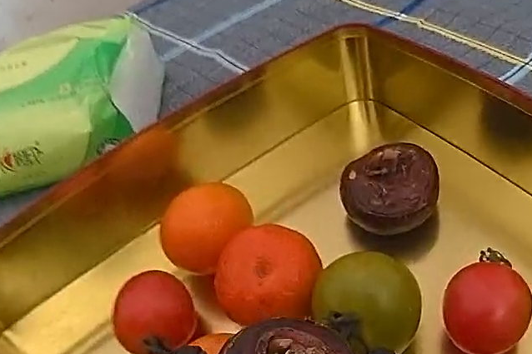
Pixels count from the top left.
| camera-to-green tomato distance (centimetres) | 15.5 |
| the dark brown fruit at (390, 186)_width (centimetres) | 4.1 |
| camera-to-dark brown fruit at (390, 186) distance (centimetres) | 19.8 |
